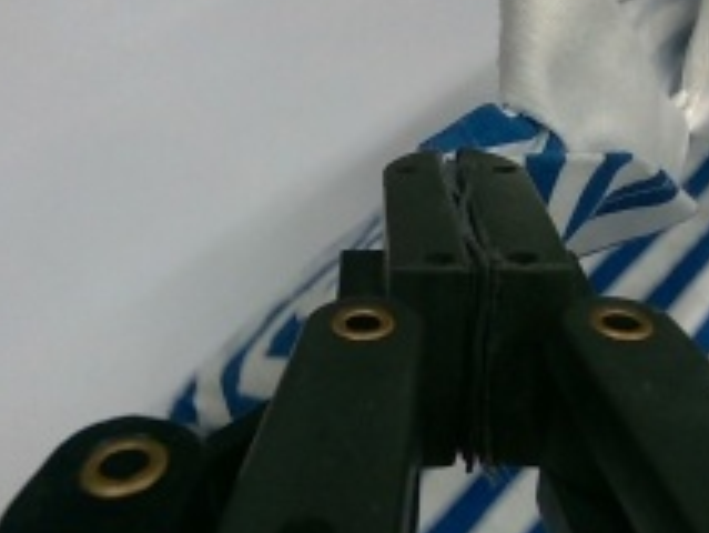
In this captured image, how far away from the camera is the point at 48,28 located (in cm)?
28.8

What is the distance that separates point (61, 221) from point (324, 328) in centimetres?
17.8

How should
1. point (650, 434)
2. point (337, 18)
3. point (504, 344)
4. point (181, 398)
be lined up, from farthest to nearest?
1. point (337, 18)
2. point (181, 398)
3. point (504, 344)
4. point (650, 434)

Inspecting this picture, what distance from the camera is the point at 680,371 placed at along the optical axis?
68 millimetres

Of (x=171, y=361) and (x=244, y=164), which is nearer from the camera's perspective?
(x=171, y=361)

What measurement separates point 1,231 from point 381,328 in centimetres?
18.5

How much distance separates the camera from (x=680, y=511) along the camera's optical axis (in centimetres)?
5.3

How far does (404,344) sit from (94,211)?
0.185 metres

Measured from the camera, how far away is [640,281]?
0.237 metres

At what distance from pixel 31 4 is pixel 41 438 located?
0.191 metres

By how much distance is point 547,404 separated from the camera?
0.270 ft

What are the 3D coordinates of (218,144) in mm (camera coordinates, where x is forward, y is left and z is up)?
(259, 48, 43)

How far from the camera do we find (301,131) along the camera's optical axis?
0.877 ft

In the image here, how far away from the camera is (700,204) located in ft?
0.869

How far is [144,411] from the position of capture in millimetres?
195

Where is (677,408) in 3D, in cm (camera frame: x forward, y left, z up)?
(6.3, -2.9, -1.3)

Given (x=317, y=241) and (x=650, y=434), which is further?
(x=317, y=241)

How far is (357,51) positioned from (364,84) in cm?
2.2

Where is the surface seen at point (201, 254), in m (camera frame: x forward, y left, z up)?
(0.229, 0.047, 0.004)

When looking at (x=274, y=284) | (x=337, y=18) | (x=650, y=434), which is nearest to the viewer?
(x=650, y=434)

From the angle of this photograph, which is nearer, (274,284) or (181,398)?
(181,398)

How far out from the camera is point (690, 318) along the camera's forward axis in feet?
0.760
